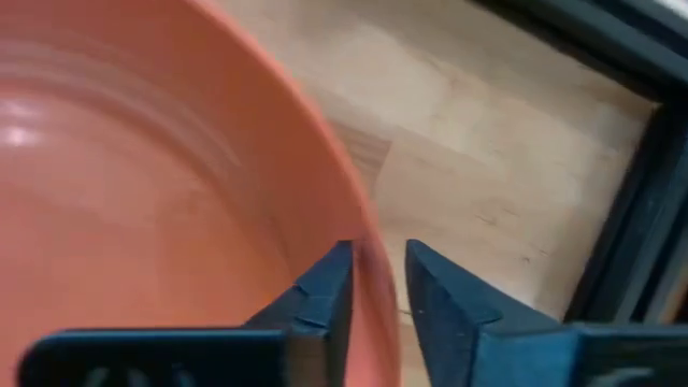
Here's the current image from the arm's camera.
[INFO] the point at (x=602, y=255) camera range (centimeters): 14.8
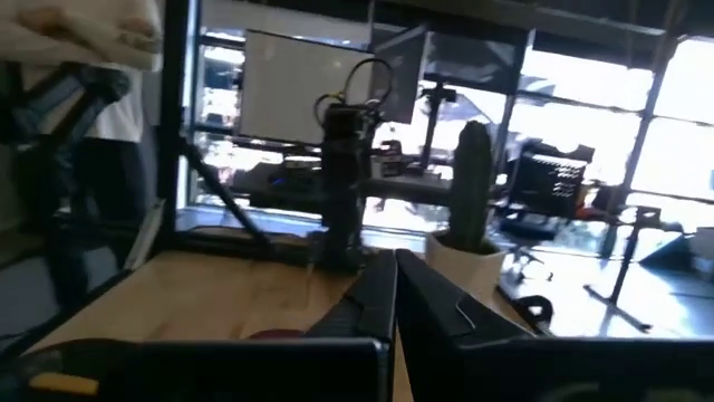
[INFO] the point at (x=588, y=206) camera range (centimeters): 288.6
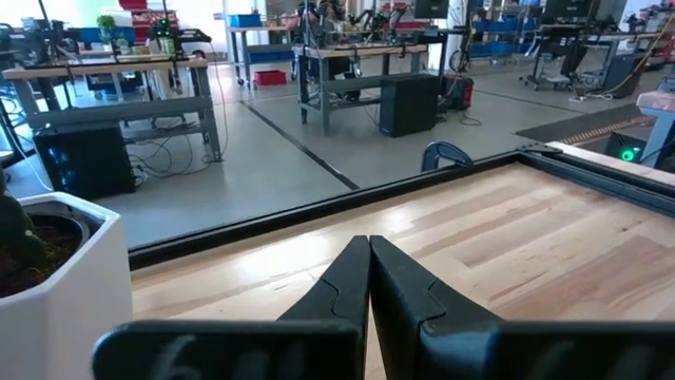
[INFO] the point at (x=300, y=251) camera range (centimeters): 42.7
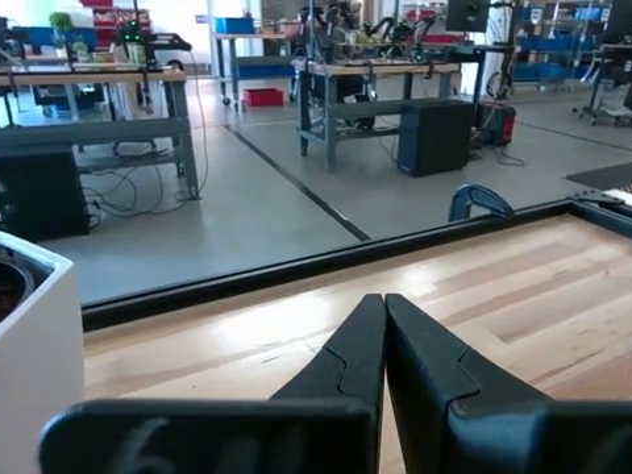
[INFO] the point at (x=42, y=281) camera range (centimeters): 25.0
